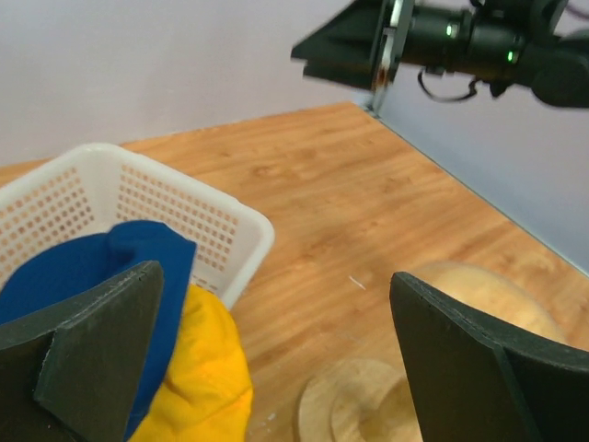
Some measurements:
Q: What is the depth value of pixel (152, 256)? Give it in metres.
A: 0.231m.
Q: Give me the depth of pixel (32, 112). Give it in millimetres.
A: 532mm.
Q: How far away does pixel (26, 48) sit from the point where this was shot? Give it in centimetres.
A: 48.0cm.
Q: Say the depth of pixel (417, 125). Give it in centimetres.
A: 94.7cm.
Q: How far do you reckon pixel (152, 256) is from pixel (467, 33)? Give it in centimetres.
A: 33.3cm.
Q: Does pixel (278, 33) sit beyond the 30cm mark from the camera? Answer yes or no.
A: Yes.
